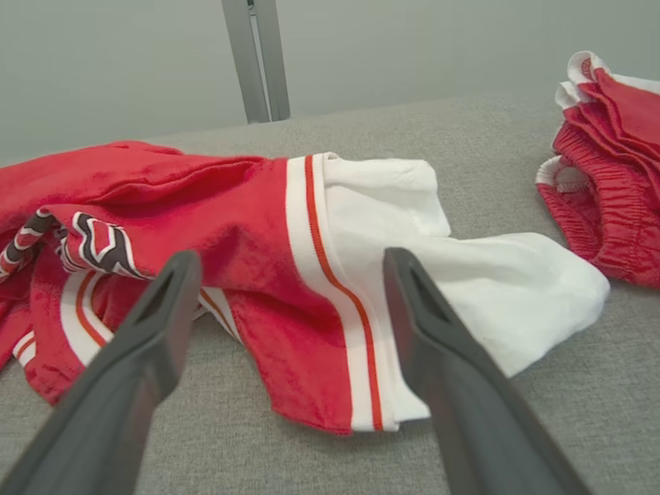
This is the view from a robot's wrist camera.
What's the camera's distance to pixel column 192, row 108?
A: 73 cm B: 46 cm C: 29 cm
Answer: A
From the camera, how far is the shirt at pixel column 143, row 208?
A: 72 cm B: 49 cm C: 23 cm D: 34 cm
Answer: C
Quick one: depth of the metal post at pixel column 238, row 6?
A: 102 cm B: 64 cm C: 163 cm D: 40 cm
Answer: B
